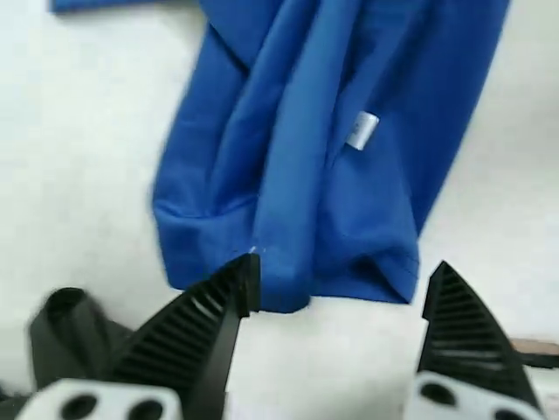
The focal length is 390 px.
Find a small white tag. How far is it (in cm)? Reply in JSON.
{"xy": [365, 124], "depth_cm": 17.2}
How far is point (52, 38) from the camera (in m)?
0.209
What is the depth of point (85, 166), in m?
0.223
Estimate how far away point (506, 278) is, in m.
0.201
